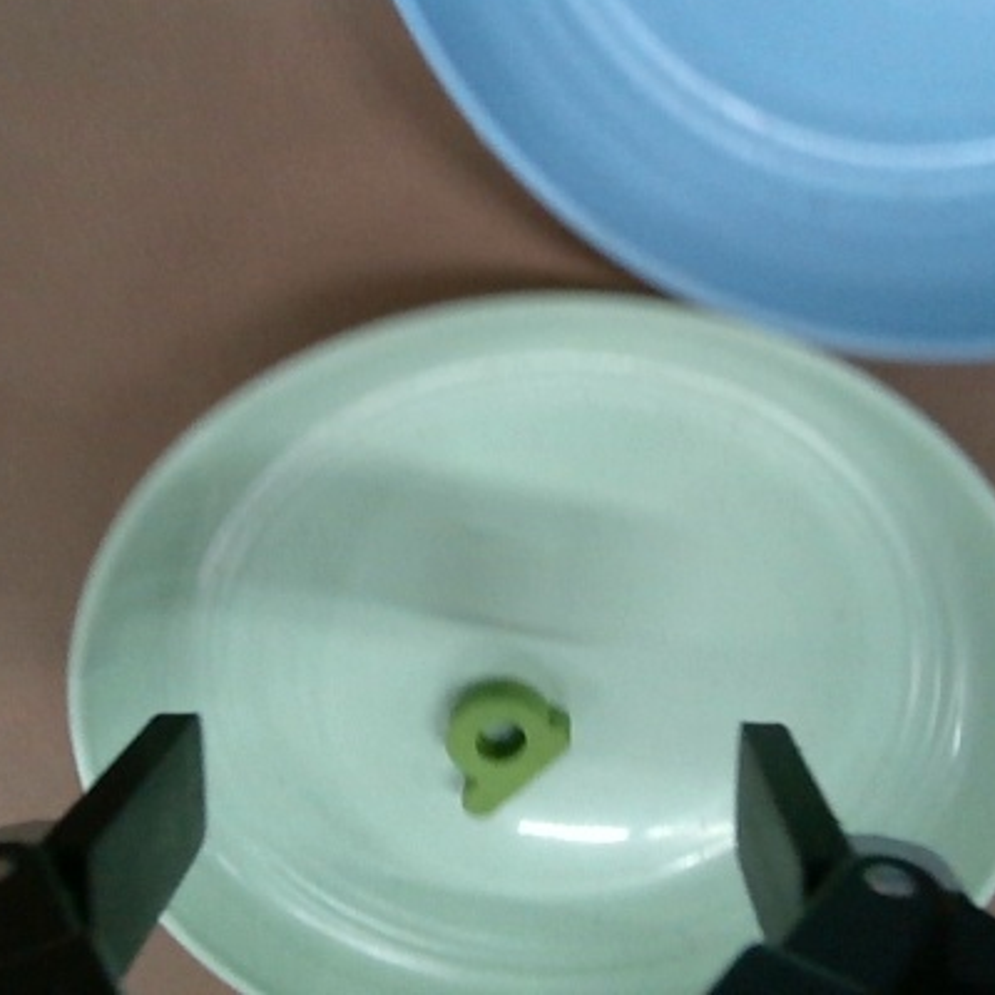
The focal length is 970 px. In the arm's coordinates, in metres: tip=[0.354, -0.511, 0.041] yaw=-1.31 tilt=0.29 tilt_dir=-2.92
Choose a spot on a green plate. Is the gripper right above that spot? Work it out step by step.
Green plate: at (643, 516)
Going straight down, the gripper lands at: (485, 627)
Gap right in the picture ≈ 0.033 m
Gap up in the picture ≈ 0.026 m
Picture right, in the arm's axes = (cos(yaw), sin(yaw)) = (cos(-1.31), sin(-1.31)) = (0.258, -0.966)
Picture up, in the arm's axes = (-sin(yaw), cos(yaw)) = (0.966, 0.258)
Move = gap right × picture right + gap up × picture up = 0.033 × (0.258, -0.966) + 0.026 × (0.966, 0.258) = (0.034, -0.025) m
Target = tip + move = (0.354, -0.511) + (0.034, -0.025) = (0.388, -0.536) m
Length of the move = √(0.034² + (-0.025)²) = 0.042 m
Lined up (within 0.02 m)? 0.042 ≥ 0.02, so no
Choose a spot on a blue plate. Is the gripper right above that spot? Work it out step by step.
Blue plate: at (904, 80)
Going straight down, the gripper lands at: (485, 627)
Gap right in the picture ≈ 0.075 m
Gap up in the picture ≈ 0.109 m
Picture right, in the arm's axes = (cos(yaw), sin(yaw)) = (cos(-1.31), sin(-1.31)) = (0.258, -0.966)
Picture up, in the arm's axes = (-sin(yaw), cos(yaw)) = (0.966, 0.258)
Move = gap right × picture right + gap up × picture up = 0.075 × (0.258, -0.966) + 0.109 × (0.966, 0.258) = (0.125, -0.044) m
Target = tip + move = (0.354, -0.511) + (0.125, -0.044) = (0.479, -0.555) m
Length of the move = √(0.125² + (-0.044)²) = 0.133 m
Lined up (within 0.02 m)? 0.133 ≥ 0.02, so no
